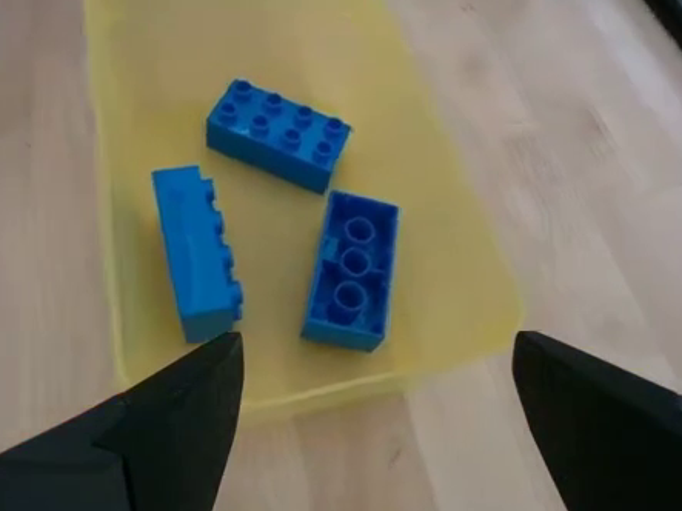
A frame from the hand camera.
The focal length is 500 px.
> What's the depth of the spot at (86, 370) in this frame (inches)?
7.2 in
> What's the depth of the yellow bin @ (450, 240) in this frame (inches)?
9.9 in
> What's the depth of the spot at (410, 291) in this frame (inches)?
9.2 in
